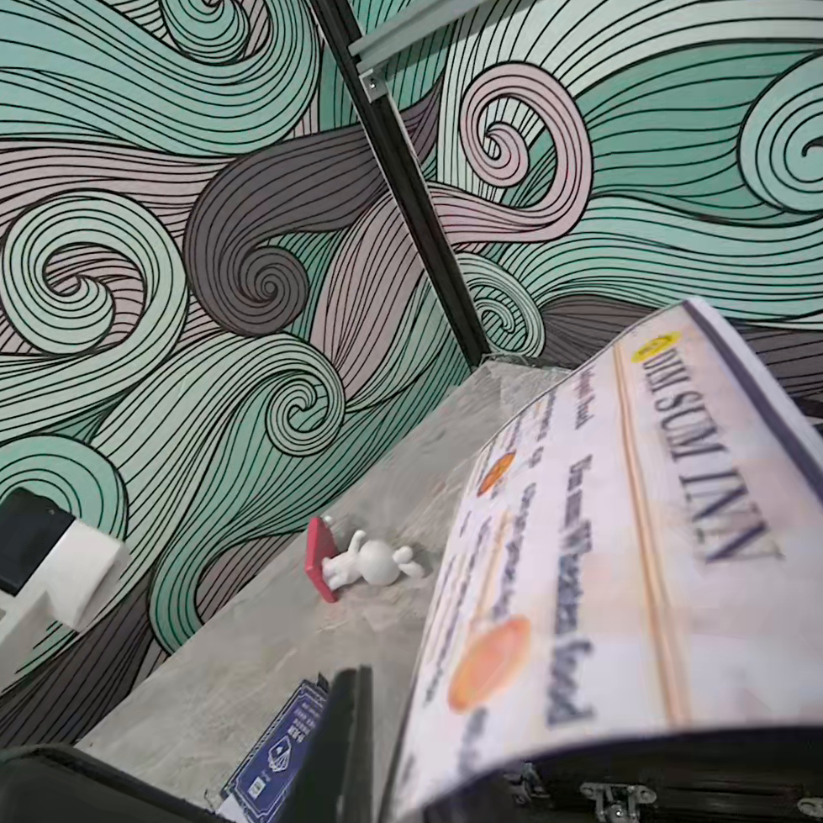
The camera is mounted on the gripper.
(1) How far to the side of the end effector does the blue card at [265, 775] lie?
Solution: 8.4 centimeters left
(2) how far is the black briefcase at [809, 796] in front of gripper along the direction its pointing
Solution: Roughly 8.7 centimeters
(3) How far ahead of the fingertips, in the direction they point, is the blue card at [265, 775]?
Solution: Roughly 17.9 centimeters
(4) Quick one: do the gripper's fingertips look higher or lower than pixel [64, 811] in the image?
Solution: Higher
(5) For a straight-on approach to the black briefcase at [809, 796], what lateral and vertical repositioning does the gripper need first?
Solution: 18.8 centimeters right; 17.8 centimeters down
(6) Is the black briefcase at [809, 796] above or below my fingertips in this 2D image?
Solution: Below
